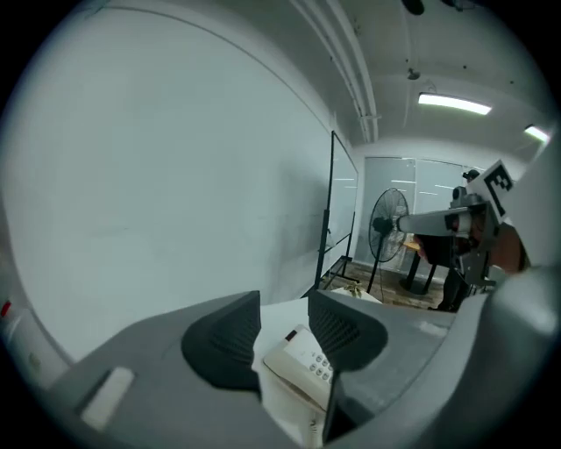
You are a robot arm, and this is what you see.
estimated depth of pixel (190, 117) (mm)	399
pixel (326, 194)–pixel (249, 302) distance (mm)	1670
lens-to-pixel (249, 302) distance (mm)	80
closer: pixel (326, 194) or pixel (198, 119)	pixel (198, 119)
